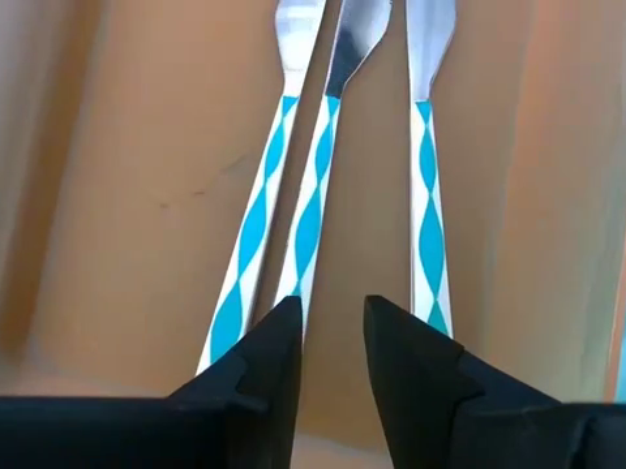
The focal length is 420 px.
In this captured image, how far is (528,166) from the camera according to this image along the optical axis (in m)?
0.144

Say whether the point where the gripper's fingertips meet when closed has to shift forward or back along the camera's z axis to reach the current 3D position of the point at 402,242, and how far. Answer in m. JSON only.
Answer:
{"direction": "forward", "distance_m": 0.036}

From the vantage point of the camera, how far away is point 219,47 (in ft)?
0.531

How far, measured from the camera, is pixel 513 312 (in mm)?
139

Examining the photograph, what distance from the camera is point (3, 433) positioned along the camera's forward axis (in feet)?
0.113

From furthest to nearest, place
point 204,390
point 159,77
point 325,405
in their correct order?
point 159,77 → point 325,405 → point 204,390

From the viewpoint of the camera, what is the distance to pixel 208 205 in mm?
156

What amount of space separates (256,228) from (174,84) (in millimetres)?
68

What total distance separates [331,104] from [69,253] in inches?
4.50

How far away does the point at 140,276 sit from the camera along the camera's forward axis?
155mm

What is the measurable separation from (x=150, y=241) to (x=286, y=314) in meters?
0.086

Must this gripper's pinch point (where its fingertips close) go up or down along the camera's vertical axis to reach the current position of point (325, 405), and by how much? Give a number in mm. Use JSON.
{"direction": "down", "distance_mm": 37}

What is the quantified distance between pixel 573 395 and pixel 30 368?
0.188 m

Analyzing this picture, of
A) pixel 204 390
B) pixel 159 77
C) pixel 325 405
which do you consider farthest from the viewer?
pixel 159 77

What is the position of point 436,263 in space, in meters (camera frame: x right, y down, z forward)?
(0.040, 0.010, 0.141)

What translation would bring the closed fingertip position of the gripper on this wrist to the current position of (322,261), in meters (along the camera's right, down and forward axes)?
(-0.001, -0.011, 0.037)

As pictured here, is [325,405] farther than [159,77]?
No

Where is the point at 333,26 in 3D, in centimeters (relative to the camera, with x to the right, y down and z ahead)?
(0.7, -7.7, 15.7)

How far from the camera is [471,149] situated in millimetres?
147

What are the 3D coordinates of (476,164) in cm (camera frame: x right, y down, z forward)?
(5.5, -2.4, 14.6)

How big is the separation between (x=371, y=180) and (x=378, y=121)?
0.021m

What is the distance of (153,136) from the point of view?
0.161 metres

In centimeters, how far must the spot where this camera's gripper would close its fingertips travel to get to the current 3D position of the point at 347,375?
4.2

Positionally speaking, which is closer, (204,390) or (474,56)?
(204,390)

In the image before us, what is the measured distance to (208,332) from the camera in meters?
0.150

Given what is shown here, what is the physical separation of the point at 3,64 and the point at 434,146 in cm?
16.0
